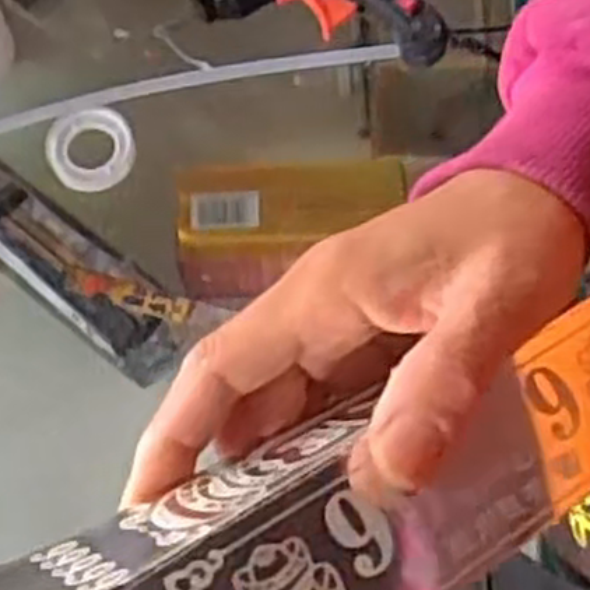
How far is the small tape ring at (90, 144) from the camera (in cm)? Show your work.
Endpoints: (44, 150), (137, 150)
True span ≈ 4.6 cm
Apparent span = 137 - 44 = 93 px
Focal length ≈ 1090 px
Distance from the camera = focal length × true span / apparent span = 1090 × 4.6 / 93 = 53.9 cm
